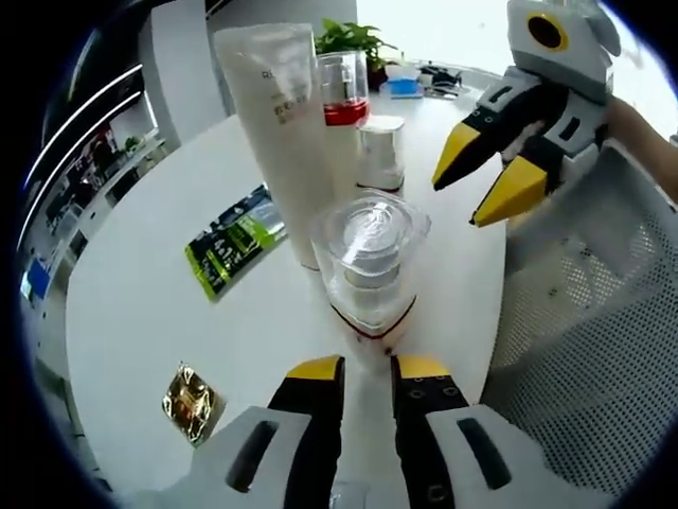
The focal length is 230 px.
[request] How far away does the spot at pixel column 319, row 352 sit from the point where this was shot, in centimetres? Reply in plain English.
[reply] 15.3 centimeters or so.
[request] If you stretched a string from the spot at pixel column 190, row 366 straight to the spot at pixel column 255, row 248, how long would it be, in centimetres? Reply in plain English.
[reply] Roughly 13.9 centimeters in a straight line.
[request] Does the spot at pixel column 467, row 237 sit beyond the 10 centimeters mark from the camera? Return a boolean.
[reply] true
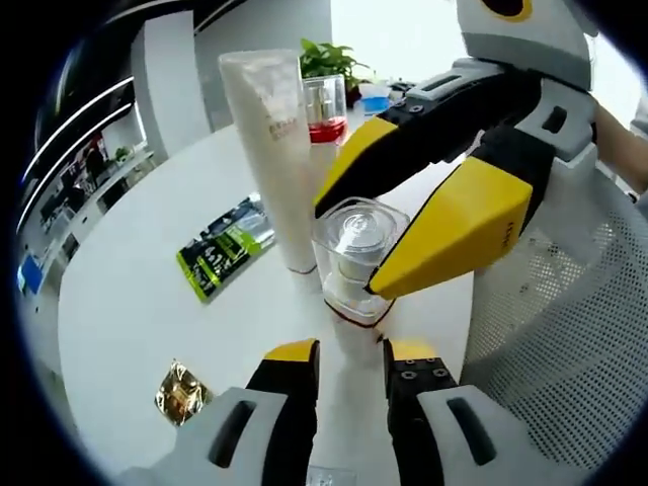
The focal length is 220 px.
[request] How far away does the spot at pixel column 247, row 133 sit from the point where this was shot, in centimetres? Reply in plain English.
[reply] 8.1 centimeters or so.
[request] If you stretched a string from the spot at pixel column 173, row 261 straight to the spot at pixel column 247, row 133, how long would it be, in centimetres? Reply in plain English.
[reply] Roughly 25.2 centimeters in a straight line.
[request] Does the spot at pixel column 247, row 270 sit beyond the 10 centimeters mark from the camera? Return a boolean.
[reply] true
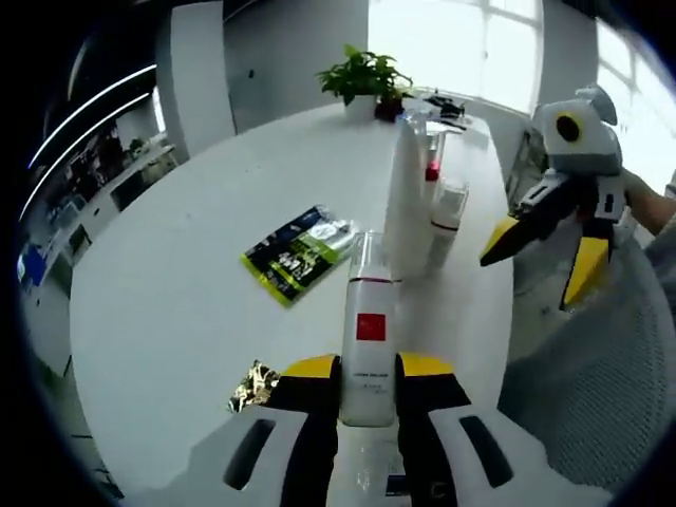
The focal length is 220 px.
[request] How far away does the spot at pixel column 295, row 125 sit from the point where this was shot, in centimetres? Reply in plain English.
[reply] 86.9 centimeters or so.
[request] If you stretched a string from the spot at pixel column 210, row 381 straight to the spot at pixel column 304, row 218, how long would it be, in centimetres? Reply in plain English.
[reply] Roughly 26.5 centimeters in a straight line.
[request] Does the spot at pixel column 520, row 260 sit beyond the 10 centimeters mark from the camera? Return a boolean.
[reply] true
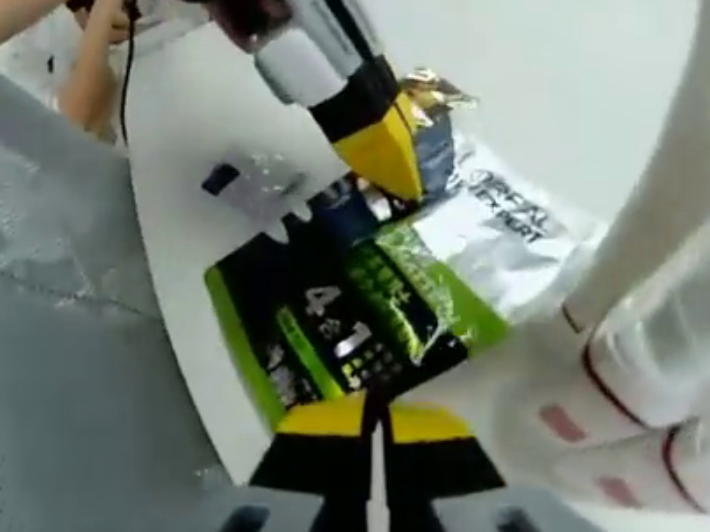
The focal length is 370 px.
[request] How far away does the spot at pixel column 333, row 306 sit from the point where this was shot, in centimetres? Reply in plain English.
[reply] 15.4 centimeters or so.
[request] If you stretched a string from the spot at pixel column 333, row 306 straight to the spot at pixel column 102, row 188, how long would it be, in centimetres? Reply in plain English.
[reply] Roughly 20.5 centimeters in a straight line.
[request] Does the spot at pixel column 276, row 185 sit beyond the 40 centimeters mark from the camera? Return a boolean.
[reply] false
